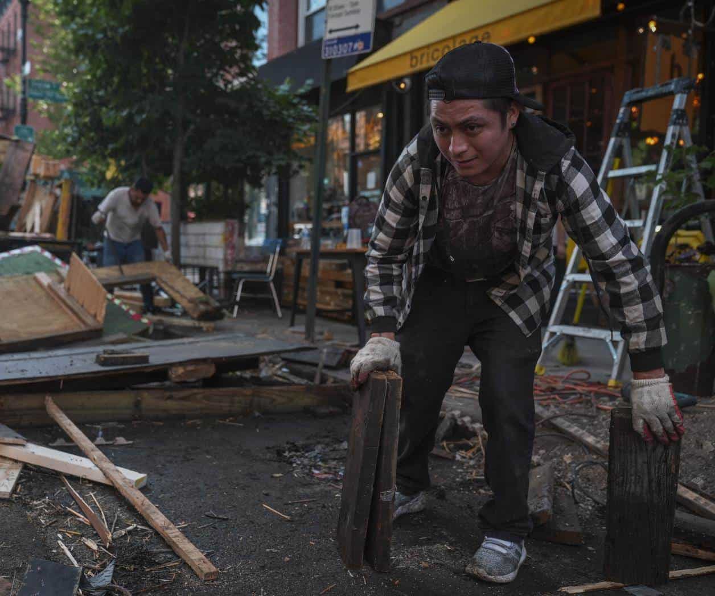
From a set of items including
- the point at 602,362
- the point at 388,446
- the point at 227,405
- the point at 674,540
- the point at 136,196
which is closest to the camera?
the point at 388,446

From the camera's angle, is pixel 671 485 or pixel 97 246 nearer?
pixel 671 485

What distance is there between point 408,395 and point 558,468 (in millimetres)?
1390

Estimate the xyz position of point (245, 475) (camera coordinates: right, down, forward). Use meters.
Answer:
(-0.58, 0.92, 3.58)

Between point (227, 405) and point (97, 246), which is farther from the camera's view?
point (97, 246)

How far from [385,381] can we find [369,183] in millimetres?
9974

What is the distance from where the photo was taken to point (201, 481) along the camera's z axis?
136 inches

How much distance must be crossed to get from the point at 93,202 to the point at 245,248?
563 centimetres

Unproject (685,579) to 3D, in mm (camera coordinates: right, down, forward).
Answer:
(1212, 1040, 2562)

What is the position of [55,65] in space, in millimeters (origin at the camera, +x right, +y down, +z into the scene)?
(-8652, -6663, 19875)

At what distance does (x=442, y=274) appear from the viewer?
2.72m

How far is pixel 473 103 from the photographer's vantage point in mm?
2203

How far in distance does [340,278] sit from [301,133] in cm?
393

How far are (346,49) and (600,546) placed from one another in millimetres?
4894

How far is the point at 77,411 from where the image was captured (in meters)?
4.27

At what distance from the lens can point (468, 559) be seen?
2.69m

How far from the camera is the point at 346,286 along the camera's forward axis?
8.97 m

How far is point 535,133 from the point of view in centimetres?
232

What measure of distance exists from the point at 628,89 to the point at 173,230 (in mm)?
7077

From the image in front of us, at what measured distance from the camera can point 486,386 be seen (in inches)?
103

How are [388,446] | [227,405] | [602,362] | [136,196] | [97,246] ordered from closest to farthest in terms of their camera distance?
[388,446] → [227,405] → [602,362] → [136,196] → [97,246]

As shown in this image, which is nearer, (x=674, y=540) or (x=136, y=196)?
(x=674, y=540)

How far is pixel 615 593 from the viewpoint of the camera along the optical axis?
2.43 metres
